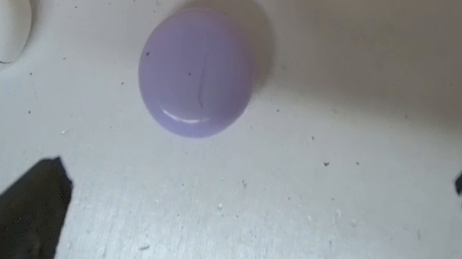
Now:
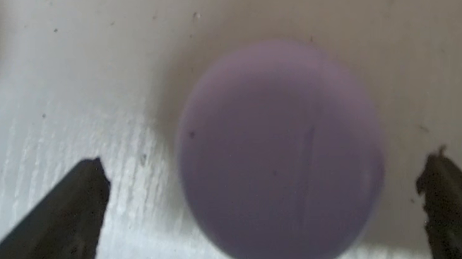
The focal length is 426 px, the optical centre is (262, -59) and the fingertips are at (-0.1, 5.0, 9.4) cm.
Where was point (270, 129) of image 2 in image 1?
[187, 48]
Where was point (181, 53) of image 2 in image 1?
[148, 21]
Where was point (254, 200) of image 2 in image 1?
[176, 85]
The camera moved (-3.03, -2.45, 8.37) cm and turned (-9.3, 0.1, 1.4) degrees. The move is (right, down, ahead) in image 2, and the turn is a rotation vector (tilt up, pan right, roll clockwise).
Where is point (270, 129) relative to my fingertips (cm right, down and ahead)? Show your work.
In image 1: (187, 48)
Lens distortion: small
With the camera's turn undone = (187, 48) rotated by (9.3, -0.1, -1.4) degrees = (190, -21)
Parallax in y = -21 - 129 = -150 px
Pixels from centre = -21 - (-59) = 38 px
Depth = (focal length × move down - pixels from centre × move ahead) / parallax = (426 × (-2.45) - 38 × 8.37) / (-150) = (-1043.7 - 318.06) / (-150) = -1361.76 / (-150) = 9.1 cm
Right of the camera ≈ 0.2 cm
Down from the camera ≈ 3.8 cm
Offset = (right, down, depth) - fingertips = (0.2, 3.8, 9.1) - (-0.1, 5.0, 9.4) = (0.3, -1.2, -0.3) cm
If I closed now, would that point be between the fingertips? maybe
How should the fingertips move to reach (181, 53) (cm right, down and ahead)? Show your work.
In image 1: (148, 21)
Lens distortion: small
With the camera's turn undone = (148, 21) rotated by (9.3, -0.1, -1.4) degrees = (150, -46)
Parallax in y = -46 - 53 = -99 px
Pixels from centre = -46 - (-59) = 13 px
Depth = (focal length × move down - pixels from centre × move ahead) / parallax = (426 × (-2.45) - 13 × 8.37) / (-99) = (-1043.7 - 108.81) / (-99) = -1152.51 / (-99) = 11.6 cm
Right of the camera = (x - centre x) × depth / focal length = (181 - 262) × 11.6 / 426 = -2.2 cm
Down from the camera = (y - centre y) × depth / focal length = (53 - (-59)) × 11.6 / 426 = 3.0 cm
Offset = (right, down, depth) - fingertips = (-2.2, 3.0, 11.6) - (-0.1, 5.0, 9.4) = (-2.1, -2.0, 2.2) cm
If I closed now, would that point be between the fingertips? no
